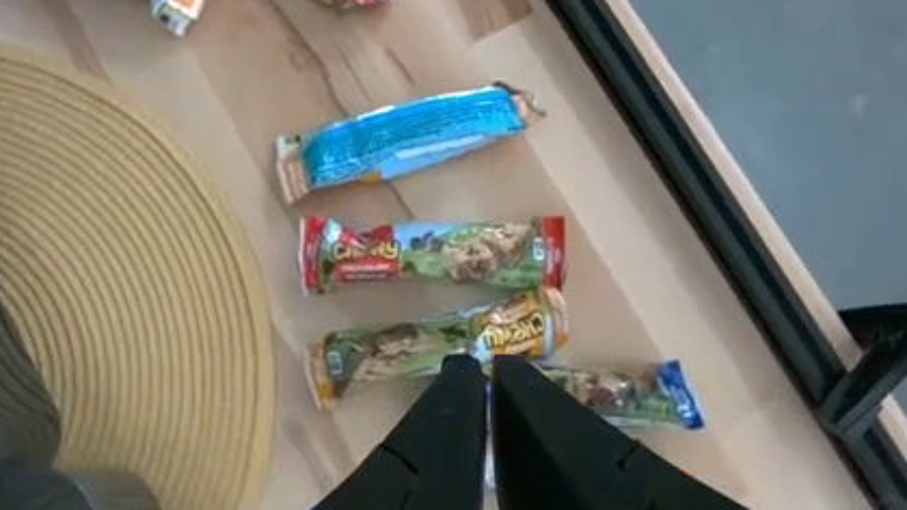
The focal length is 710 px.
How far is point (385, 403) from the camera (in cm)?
35.1
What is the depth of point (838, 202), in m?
1.286
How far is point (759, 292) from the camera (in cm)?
36.4
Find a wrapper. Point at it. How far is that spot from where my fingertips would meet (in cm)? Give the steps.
Where the fingertips would meet: pixel (501, 392), depth ≈ 10.9 cm
Wrapper: pixel (417, 135), depth ≈ 35.0 cm
Forward = object depth − fingertip depth = 35.0 − 10.9 = 24.1 cm
Right of the fingertips ≈ -1.8 cm
Down from the fingertips ≈ -8.6 cm
Total distance = √(forward² + right² + down²) = √(24.1² + (-1.8)² + (-8.6)²) = 25.7 cm
